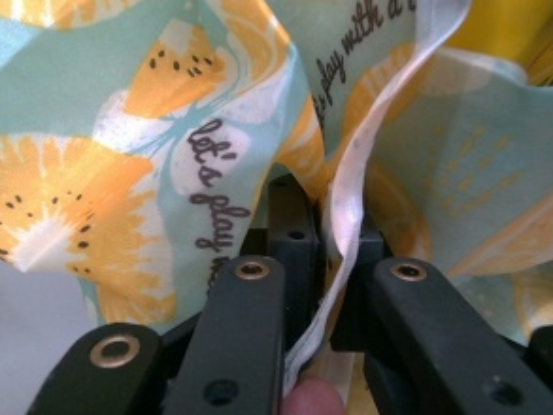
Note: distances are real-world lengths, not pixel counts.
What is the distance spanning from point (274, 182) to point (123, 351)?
2.19 inches

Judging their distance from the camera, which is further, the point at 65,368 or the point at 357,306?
the point at 357,306

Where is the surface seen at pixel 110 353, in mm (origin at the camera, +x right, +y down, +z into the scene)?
(-24, 21, 59)

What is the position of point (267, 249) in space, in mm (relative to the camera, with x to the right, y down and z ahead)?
(-2, 9, 90)

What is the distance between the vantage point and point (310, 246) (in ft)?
0.266

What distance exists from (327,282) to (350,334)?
0.041ft

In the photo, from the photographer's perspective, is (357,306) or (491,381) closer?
(491,381)

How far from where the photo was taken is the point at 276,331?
0.061 meters

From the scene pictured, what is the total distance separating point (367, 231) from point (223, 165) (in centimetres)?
3.3

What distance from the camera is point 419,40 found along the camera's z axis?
76mm

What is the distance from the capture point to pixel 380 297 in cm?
7.2

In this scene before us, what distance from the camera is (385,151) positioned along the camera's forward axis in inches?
3.64

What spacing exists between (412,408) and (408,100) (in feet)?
0.190

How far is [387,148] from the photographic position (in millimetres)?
92

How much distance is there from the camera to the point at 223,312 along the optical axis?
63 mm

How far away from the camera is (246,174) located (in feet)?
0.286

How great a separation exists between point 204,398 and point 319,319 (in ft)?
0.119

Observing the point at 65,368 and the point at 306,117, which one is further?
the point at 306,117

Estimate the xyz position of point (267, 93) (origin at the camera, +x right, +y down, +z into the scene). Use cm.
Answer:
(-0.2, -2.4, 8.4)

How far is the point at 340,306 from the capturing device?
86mm
